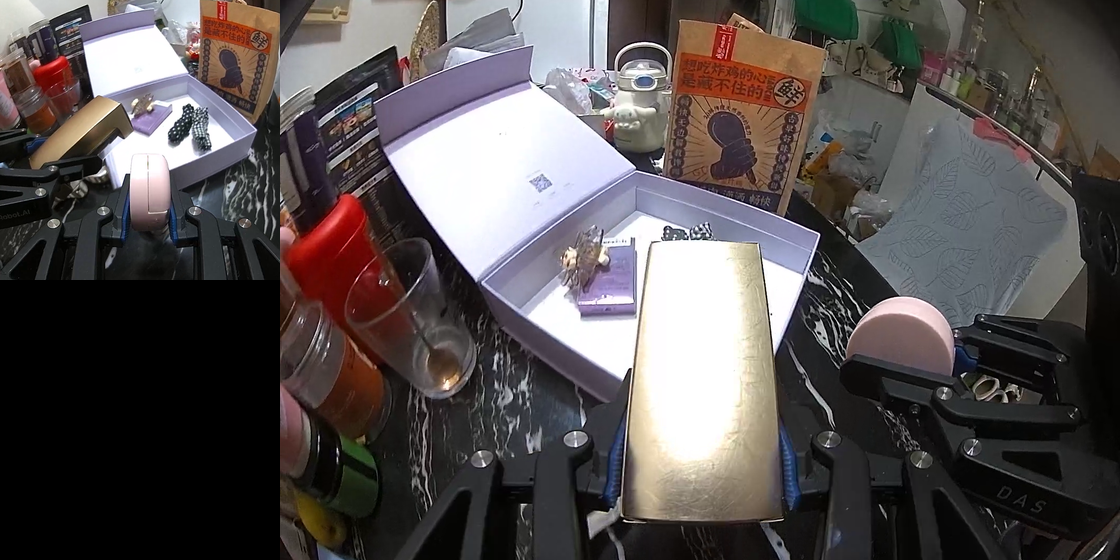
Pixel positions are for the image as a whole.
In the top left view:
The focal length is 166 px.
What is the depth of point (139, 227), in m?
0.08
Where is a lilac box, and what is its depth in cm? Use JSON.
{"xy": [219, 164], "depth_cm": 22.8}
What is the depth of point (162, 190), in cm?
7.9
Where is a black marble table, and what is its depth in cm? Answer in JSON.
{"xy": [273, 179], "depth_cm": 20.8}
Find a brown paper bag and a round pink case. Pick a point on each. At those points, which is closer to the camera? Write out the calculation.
Brown paper bag: pixel (236, 58), depth: about 25.5 cm
Round pink case: pixel (150, 191), depth: about 7.9 cm
Comparison: 7.9 < 25.5
Closer to the camera: round pink case
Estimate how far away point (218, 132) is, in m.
0.30
